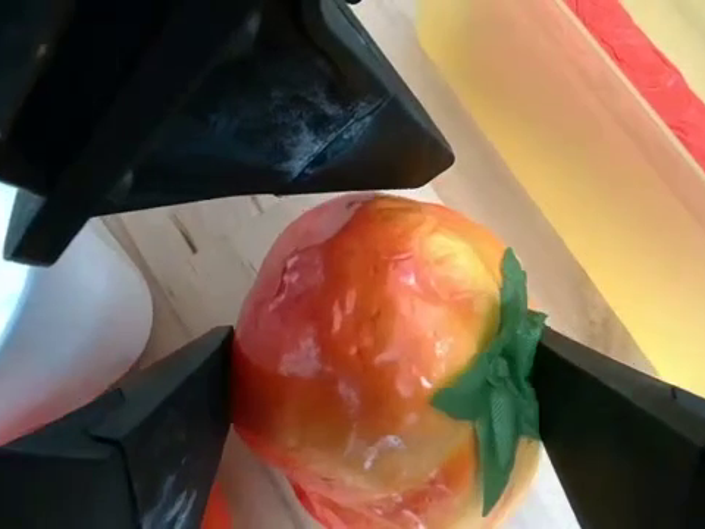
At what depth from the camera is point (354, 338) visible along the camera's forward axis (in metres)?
0.082

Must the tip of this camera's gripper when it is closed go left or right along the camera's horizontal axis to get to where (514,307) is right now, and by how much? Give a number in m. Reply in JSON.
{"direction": "right", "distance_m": 0.025}

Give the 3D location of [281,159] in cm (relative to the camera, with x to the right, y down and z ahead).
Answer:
(-1.1, -1.7, 7.5)

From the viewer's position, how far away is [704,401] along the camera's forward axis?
0.232 ft

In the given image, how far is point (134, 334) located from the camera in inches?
5.45

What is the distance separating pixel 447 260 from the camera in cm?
9.0

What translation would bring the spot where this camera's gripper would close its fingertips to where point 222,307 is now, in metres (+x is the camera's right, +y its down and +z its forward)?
(-0.047, -0.005, 0.040)

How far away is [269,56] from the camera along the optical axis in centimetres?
6.0

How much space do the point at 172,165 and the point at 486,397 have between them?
2.56 inches

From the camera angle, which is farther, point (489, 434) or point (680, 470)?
point (489, 434)

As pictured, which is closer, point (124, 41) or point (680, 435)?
point (124, 41)

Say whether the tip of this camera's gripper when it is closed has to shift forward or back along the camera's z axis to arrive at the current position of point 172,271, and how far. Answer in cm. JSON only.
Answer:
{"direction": "forward", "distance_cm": 4.1}

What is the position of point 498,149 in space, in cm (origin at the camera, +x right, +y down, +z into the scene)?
(5.1, -4.0, 16.8)

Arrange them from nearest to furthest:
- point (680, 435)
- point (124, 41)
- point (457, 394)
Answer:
point (124, 41), point (680, 435), point (457, 394)

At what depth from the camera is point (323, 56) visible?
0.064 metres

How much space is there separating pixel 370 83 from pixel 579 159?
4.60 inches

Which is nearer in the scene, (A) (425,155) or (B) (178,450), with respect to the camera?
(B) (178,450)

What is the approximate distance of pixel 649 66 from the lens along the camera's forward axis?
176 mm

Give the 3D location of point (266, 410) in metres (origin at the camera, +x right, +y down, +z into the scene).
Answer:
(-0.016, 0.027, 0.087)

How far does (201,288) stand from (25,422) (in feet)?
0.195

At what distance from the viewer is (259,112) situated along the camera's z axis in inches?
2.61

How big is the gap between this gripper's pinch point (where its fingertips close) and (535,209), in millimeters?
87

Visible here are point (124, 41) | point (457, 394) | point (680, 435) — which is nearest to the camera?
point (124, 41)

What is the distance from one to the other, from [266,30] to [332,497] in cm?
7.9

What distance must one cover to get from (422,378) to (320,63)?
0.052 metres

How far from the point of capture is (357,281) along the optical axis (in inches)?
3.38

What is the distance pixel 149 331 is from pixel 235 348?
0.212ft
